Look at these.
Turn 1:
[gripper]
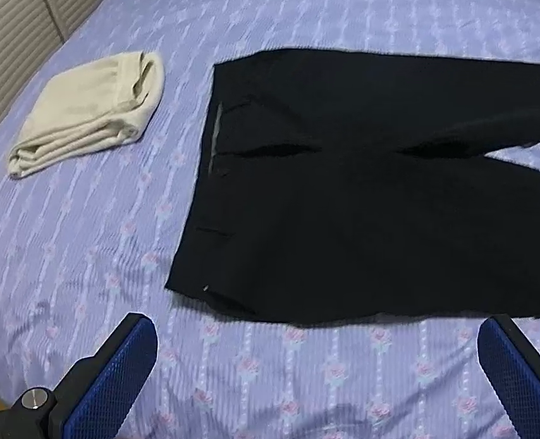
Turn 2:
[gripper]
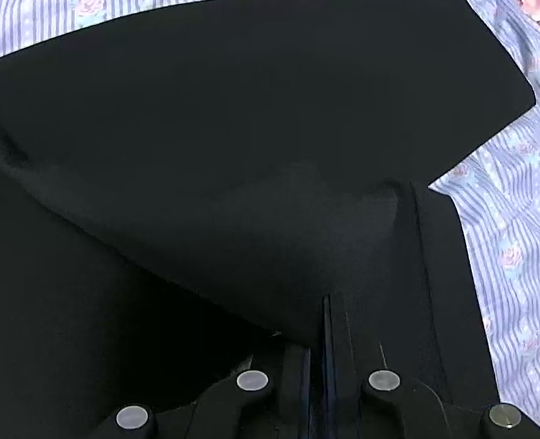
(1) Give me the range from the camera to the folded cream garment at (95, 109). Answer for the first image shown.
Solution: 661 millimeters
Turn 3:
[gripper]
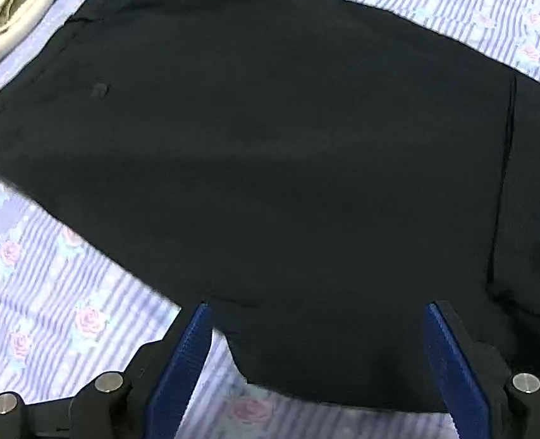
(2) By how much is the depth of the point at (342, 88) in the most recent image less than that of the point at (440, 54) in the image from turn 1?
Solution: 423 millimeters
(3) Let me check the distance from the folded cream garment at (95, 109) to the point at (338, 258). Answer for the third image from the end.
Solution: 525 millimeters
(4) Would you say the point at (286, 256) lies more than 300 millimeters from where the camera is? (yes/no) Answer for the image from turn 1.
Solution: yes
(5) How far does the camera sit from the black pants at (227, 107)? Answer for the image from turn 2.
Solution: 241 millimeters
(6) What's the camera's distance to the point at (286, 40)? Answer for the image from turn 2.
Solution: 268 millimeters
